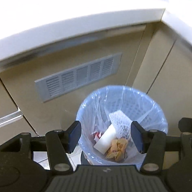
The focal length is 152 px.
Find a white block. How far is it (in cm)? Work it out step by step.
Location: (104, 139)
Edges: (98, 151), (115, 129)
Apparent size = sqrt((115 - 98)^2 + (151 - 129)^2) = 28 px
Real size ≈ 9.7 cm
Depth = focal length * real size / apparent size = 152 * 9.7 / 28 = 52.7 cm
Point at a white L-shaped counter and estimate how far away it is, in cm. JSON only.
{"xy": [70, 9], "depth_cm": 23.1}
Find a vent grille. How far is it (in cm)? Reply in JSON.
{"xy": [78, 76], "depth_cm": 36.6}
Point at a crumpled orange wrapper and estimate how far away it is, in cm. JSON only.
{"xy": [119, 148], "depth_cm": 48.6}
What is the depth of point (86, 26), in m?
0.24
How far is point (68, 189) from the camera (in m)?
0.05
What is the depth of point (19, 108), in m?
0.33
